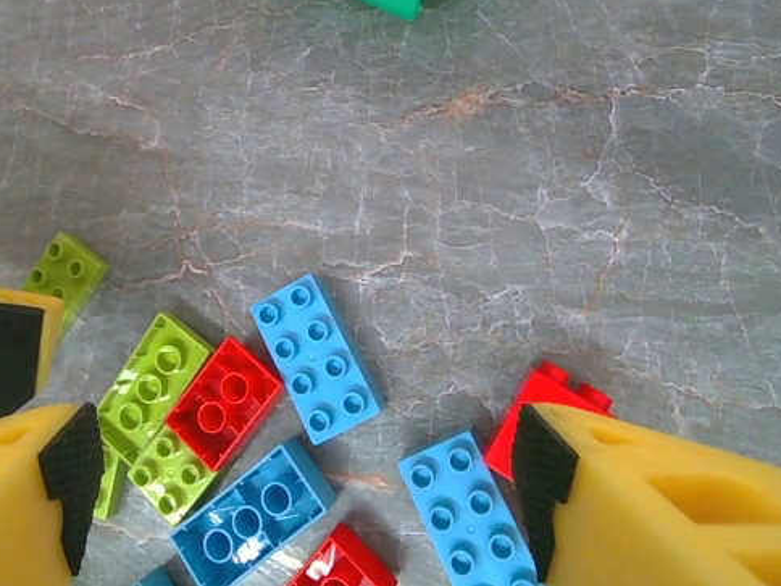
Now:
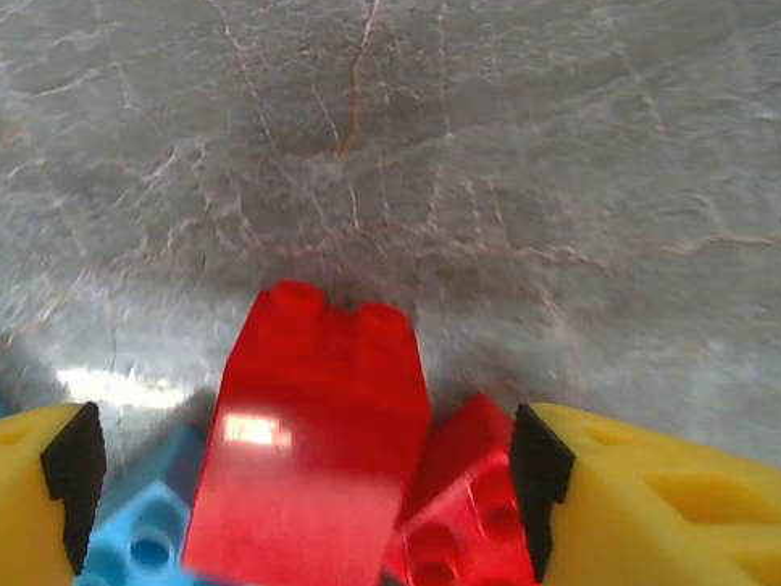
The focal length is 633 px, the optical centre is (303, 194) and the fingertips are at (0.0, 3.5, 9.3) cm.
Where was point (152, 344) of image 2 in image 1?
[466, 376]
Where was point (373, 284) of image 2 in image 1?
[587, 378]
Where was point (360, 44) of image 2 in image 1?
[606, 266]
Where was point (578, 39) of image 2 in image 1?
[711, 291]
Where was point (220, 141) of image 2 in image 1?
[529, 290]
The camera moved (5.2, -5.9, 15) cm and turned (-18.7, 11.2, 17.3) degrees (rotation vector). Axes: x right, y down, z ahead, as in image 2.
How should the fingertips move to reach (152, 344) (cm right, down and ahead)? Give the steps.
Match in image 1: (466, 376)
Lens distortion: small
With the camera's turn undone = (466, 376) rotated by (18.7, -11.2, -17.3) degrees = (350, 130)
Shift in y = 130 - 344 = -214 px
Pixels from centre = 130 - 194 = -64 px
Depth = (focal length * move down - pixels from centre * move ahead) / shift = (633 * (-5.9) - (-64) * 15) / (-214) = (-3734.7 - (-960)) / (-214) = -2774.7 / (-214) = 13.0 cm
Right of the camera = (x - centre x) * depth / focal length = (152 - 303) * 13.0 / 633 = -3.1 cm
Down from the camera = (y - centre y) * depth / focal length = (344 - 194) * 13.0 / 633 = 3.1 cm
From the fingertips = (right, down, depth) - fingertips = (-3.1, 3.1, 13.0) - (0.0, 3.5, 9.3) = (-3.1, -0.4, 3.7) cm
Would the fingertips close on that exact spot? no
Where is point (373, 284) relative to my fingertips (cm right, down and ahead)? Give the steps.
Match in image 1: (587, 378)
Lens distortion: small
With the camera's turn undone = (587, 378) rotated by (18.7, -11.2, -17.3) degrees = (453, 97)
Shift in y = 97 - 284 = -187 px
Pixels from centre = 97 - 194 = -97 px
Depth = (focal length * move down - pixels from centre * move ahead) / shift = (633 * (-5.9) - (-97) * 15) / (-187) = (-3734.7 - (-1455)) / (-187) = -2279.7 / (-187) = 12.2 cm
Right of the camera = (x - centre x) * depth / focal length = (373 - 303) * 12.2 / 633 = 1.3 cm
Down from the camera = (y - centre y) * depth / focal length = (284 - 194) * 12.2 / 633 = 1.7 cm
From the fingertips = (right, down, depth) - fingertips = (1.3, 1.7, 12.2) - (0.0, 3.5, 9.3) = (1.3, -1.8, 2.9) cm
Would the fingertips close on that exact spot? no
